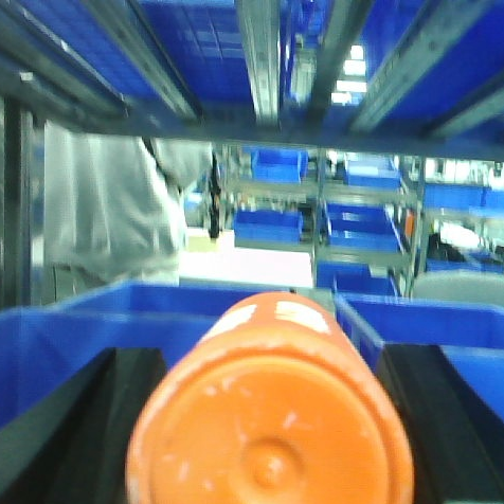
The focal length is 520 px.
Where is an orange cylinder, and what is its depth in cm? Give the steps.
Pixel: (269, 434)
Opposite edges: (147, 400), (391, 400)
Span in pixels = 391 - 147 = 244 px
True span ≈ 4.3 cm
Depth = focal length · true span / span in pixels = 520 · 4.3 / 244 = 9.2 cm
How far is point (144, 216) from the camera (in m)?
1.39
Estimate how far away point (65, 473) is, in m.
0.09
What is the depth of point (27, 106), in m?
0.83
